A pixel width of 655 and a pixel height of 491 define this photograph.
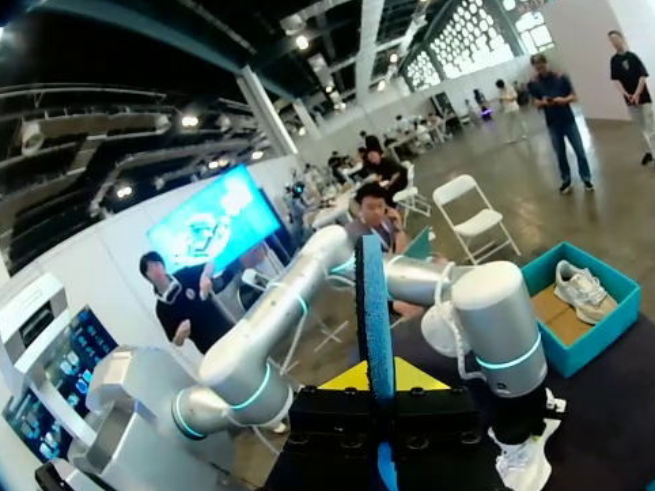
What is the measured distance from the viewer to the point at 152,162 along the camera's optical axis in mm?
4794

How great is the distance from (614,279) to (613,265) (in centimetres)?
151.0

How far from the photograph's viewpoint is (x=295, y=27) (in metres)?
4.558

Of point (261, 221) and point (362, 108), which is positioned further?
point (362, 108)

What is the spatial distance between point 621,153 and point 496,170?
7.283 feet

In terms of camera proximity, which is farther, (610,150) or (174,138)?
(174,138)

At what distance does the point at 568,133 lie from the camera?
81.07 inches

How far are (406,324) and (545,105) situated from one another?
9.008ft

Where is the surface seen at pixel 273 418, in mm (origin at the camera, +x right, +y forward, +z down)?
(-120, 479, 329)

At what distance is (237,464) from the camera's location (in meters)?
1.848

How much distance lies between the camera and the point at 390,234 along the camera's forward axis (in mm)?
1939

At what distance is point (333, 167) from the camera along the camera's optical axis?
6.719 metres

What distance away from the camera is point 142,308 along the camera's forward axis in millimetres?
2656

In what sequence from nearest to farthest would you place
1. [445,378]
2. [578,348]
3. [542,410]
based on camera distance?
[542,410] < [578,348] < [445,378]

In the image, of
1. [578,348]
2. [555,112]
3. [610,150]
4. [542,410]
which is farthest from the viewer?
[610,150]

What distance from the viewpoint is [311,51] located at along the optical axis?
19.123 ft

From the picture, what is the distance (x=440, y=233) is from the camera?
11.198ft

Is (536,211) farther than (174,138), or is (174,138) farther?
(174,138)

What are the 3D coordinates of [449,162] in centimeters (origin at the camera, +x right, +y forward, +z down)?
(260.3, 568.8, -185.9)

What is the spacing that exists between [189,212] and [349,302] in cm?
201.8

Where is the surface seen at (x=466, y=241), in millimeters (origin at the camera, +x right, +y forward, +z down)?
(1492, 2827, -51)

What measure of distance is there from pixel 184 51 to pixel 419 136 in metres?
5.922

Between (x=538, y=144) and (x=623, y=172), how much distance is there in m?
2.315
